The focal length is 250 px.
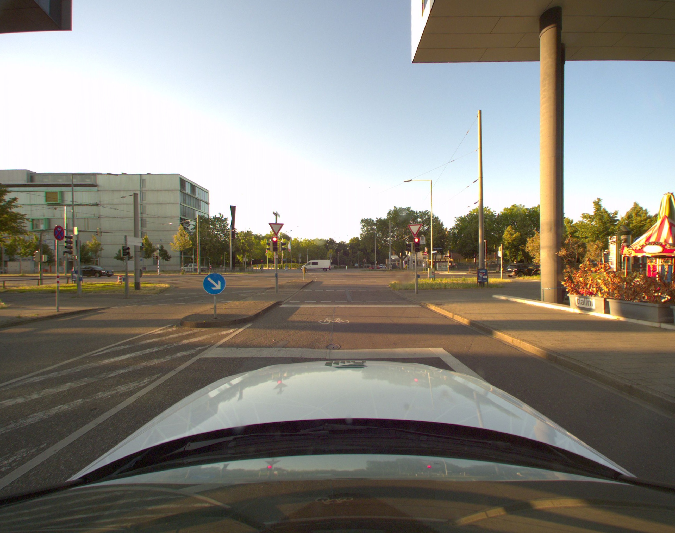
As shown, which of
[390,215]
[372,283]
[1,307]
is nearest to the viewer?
[1,307]

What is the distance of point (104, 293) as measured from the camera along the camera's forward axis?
52.0 ft

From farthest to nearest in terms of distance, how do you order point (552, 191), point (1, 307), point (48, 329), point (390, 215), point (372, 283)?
point (390, 215) > point (372, 283) > point (1, 307) > point (552, 191) > point (48, 329)

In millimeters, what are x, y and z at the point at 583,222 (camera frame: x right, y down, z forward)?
(22385, -3929, 23470)

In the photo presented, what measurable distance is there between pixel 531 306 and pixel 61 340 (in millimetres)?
13167

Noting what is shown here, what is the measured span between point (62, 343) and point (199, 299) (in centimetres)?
721

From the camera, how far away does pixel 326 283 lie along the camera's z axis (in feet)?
71.0

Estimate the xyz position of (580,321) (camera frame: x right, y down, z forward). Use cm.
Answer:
(587, 136, 623)

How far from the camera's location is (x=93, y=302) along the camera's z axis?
1265 centimetres

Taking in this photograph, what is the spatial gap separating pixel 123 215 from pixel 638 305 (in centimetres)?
9238

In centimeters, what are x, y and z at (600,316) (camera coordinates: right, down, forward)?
(685, 135, 671)

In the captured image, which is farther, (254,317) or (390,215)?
(390,215)

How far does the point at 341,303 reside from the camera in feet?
34.7

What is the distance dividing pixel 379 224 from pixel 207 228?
4391cm

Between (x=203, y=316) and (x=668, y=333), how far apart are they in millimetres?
10563

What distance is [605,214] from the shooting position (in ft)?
71.1

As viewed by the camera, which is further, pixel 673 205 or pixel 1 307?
pixel 1 307

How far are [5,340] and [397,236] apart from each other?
64.2 metres

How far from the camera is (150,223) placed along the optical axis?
2702 inches

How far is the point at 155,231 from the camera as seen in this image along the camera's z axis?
68702 mm

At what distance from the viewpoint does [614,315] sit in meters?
6.44

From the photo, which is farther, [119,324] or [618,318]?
[119,324]

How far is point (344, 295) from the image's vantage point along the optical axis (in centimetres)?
1343
